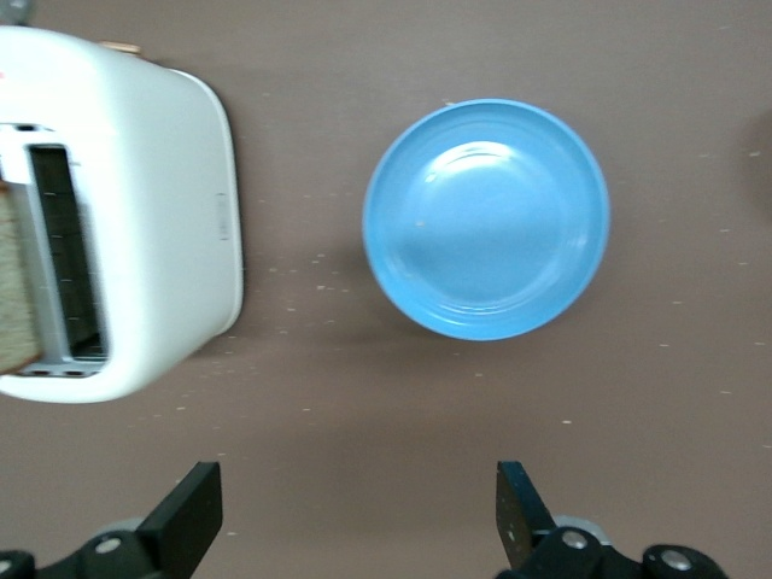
Q: Find a tan bread slice and give the pixel.
A: 16,290
Q: Locate the round blue plate and estimate the distance from the camera (inches).
A: 487,218, 15.7 inches
Q: To center the white toaster at 146,228 on the gripper's axis, what sideways and vertical motion is required?
A: 5.3 inches left, then 3.6 inches up
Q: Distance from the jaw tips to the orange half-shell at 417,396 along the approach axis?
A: no orange half-shell in this image
